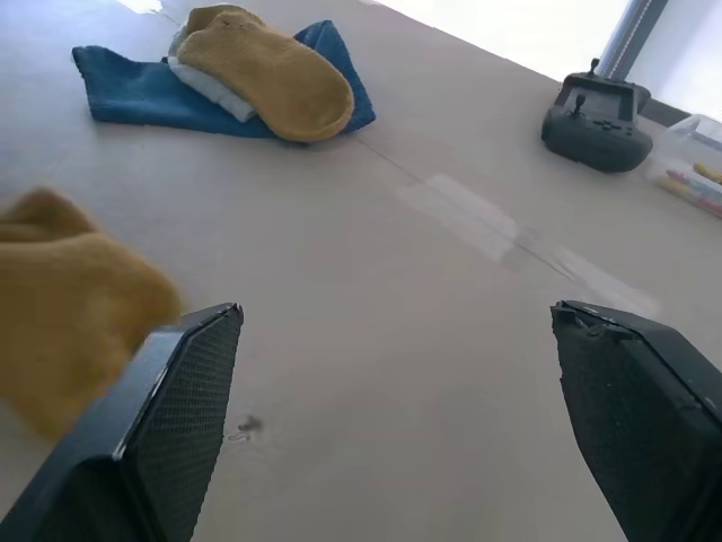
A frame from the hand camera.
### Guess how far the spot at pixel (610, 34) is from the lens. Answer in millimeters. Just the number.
692

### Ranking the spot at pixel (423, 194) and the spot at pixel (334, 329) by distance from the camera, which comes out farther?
spot at pixel (423, 194)

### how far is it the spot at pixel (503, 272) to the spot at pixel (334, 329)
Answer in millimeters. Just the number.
117

